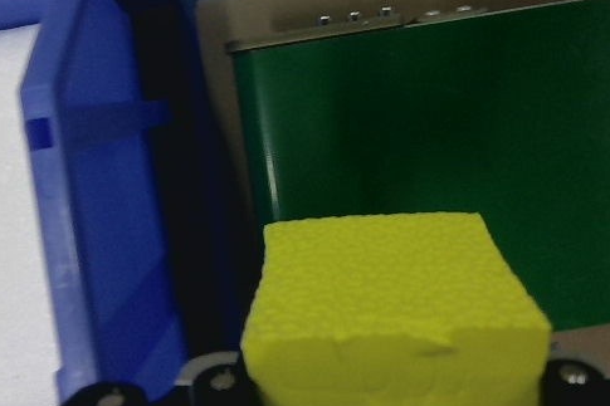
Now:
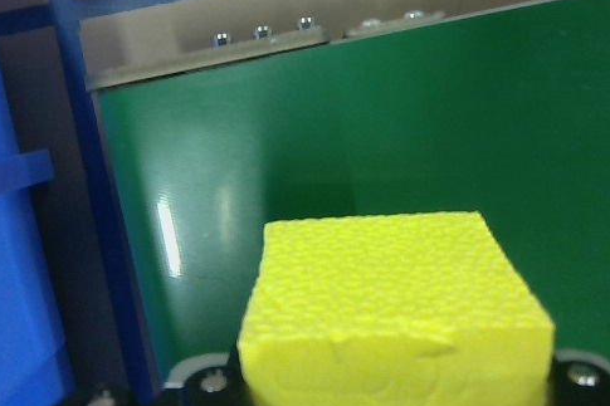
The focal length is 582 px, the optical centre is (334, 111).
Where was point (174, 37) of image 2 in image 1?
[268, 18]
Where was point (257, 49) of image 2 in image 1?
[351, 28]
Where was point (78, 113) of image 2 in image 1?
[191, 72]
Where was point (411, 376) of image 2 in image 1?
moved
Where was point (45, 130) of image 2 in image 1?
[166, 84]
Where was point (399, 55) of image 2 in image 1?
[452, 39]
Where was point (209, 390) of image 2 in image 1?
on the gripper
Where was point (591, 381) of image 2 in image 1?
on the gripper
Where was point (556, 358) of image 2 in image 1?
on the gripper
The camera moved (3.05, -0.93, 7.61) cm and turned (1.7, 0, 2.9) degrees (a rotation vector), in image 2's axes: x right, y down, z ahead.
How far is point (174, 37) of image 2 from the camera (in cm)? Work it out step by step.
In image 1: (268, 18)
Lens distortion: small
Corrected for the turn = (268, 18) rotated by (-1.7, 0, -2.9) degrees = (264, 39)
Parallax in x = 264 - 174 = 90 px
Pixels from centre = 264 - 334 = -70 px
Depth = (focal length * move right - pixels from centre * move ahead) / parallax = (582 * 3.05 - (-70) * 7.61) / 90 = (1775.1 - (-532.7)) / 90 = 2307.8 / 90 = 25.6 cm
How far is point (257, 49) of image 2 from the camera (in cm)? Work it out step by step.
In image 1: (351, 28)
Lens distortion: small
Corrected for the turn = (351, 28) rotated by (-1.7, 0, -2.9) degrees = (347, 45)
Parallax in x = 347 - 257 = 90 px
Pixels from centre = 347 - 334 = 13 px
Depth = (focal length * move right - pixels from centre * move ahead) / parallax = (582 * 3.05 - 13 * 7.61) / 90 = (1775.1 - 98.93) / 90 = 1676.17 / 90 = 18.6 cm
